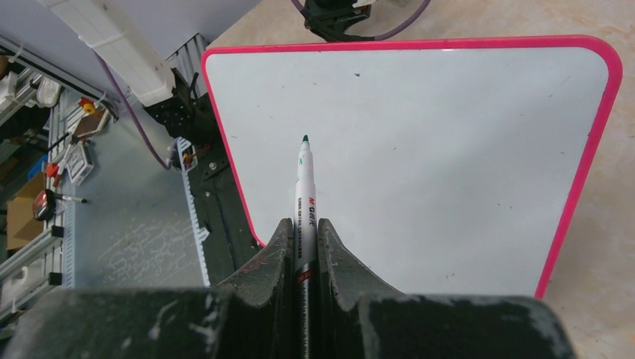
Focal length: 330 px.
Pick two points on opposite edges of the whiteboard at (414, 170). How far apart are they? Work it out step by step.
True size ≈ 35.7 cm
Edges: (234, 176), (589, 165)
Apparent size = √((589 - 234)² + (176 - 165)²) = 355 px
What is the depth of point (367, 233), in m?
0.324
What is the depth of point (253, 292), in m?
0.068
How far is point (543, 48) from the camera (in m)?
0.187
